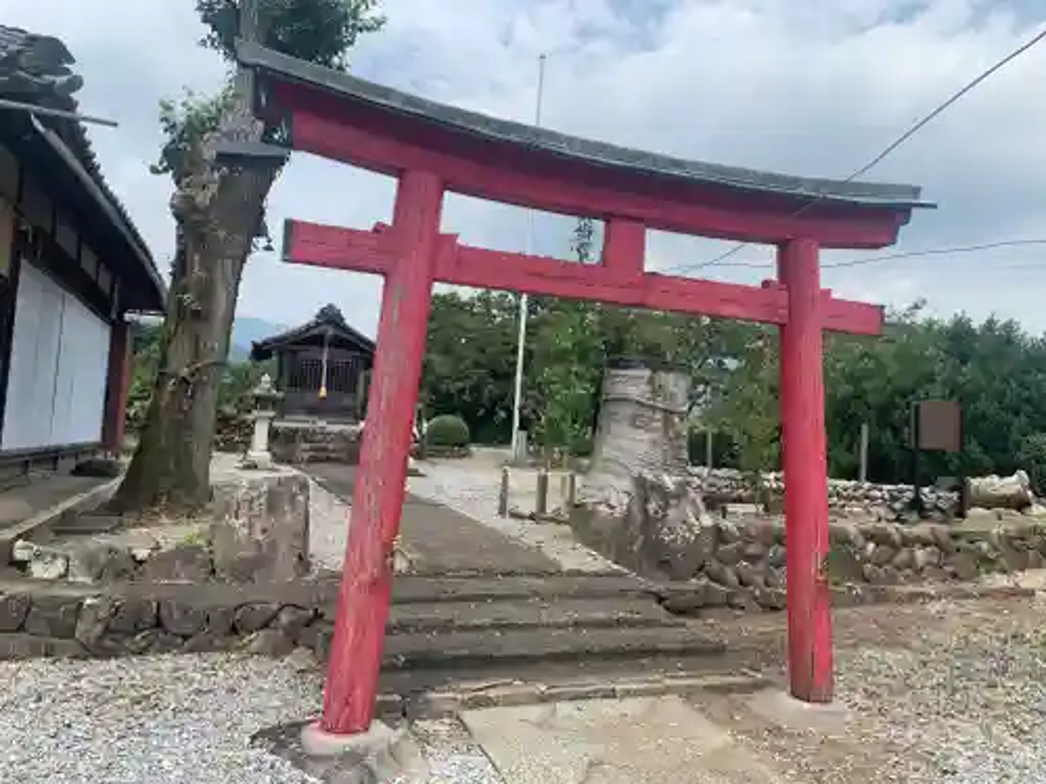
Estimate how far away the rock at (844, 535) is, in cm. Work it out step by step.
Endpoints: (829, 532), (864, 538)
Real span ≈ 37.9 cm
Apparent span = √((864 − 829)² + (538 − 532)²) = 36 px
Focal length ≈ 810 px
Distance from the camera = focal length × real span / apparent span = 810 × 37.9 / 36 = 852.8 cm
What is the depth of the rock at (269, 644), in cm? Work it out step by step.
Endpoints: (244, 647), (294, 647)
Real span ≈ 34.4 cm
Apparent span = 294 − 244 = 50 px
Distance from the camera = focal length × real span / apparent span = 810 × 34.4 / 50 = 557.3 cm
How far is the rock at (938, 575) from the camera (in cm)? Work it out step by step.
Endpoints: (923, 575), (950, 572)
Real span ≈ 30.7 cm
Apparent span = √((950 − 923)² + (575 − 572)²) = 27 px
Distance from the camera = focal length × real span / apparent span = 810 × 30.7 / 27 = 921.0 cm
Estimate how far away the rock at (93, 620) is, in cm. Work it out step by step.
Endpoints: (108, 597), (87, 650)
Real span ≈ 37.6 cm
Apparent span = √((108 − 87)² + (650 − 597)²) = 57 px
Distance from the camera = focal length × real span / apparent span = 810 × 37.6 / 57 = 534.3 cm
